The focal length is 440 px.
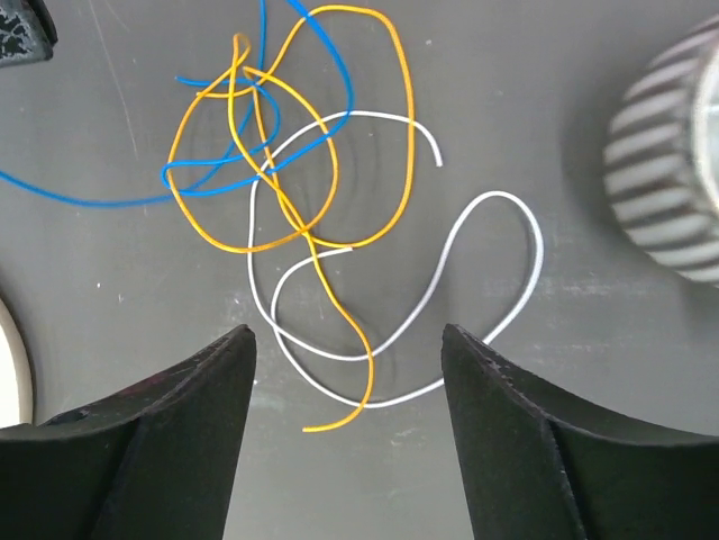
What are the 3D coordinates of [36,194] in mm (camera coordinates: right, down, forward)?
(-197, -48, 265)

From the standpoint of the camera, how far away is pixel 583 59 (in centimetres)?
20.2

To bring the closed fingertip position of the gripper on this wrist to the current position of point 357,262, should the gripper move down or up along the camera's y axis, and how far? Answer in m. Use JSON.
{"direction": "up", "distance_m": 0.026}

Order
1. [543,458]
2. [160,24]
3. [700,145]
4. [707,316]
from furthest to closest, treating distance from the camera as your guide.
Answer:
[160,24]
[707,316]
[700,145]
[543,458]

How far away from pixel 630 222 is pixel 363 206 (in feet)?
0.388

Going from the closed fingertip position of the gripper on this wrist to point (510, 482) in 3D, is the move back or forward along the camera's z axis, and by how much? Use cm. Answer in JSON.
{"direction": "back", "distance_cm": 6.4}

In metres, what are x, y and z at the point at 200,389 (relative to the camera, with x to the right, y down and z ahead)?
(-0.034, 0.025, 0.094)

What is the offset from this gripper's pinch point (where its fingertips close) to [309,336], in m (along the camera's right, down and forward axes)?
(-0.023, 0.013, 0.085)

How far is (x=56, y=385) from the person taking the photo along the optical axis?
26.8cm

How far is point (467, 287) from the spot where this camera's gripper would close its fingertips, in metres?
0.090

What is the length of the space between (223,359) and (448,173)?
0.150 metres

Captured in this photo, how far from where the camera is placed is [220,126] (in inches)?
9.43

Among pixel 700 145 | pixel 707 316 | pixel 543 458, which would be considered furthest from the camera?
pixel 707 316

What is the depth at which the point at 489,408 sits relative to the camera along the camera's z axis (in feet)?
0.319

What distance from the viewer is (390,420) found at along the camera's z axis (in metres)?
0.227

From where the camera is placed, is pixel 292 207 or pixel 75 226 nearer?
pixel 292 207

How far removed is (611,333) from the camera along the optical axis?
20.4 centimetres

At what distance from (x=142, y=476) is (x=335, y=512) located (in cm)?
19.4

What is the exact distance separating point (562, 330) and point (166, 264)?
8.36 inches

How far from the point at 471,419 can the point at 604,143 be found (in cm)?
15.7

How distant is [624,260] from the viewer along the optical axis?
7.96 inches

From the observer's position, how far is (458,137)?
0.215 metres

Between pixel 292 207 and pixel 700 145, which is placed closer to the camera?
pixel 700 145

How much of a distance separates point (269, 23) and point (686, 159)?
0.667ft

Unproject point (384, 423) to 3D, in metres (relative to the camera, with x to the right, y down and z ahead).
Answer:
(0.013, 0.077, 0.228)

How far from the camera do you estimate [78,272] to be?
10.29 inches

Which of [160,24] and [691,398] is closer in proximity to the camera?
[691,398]
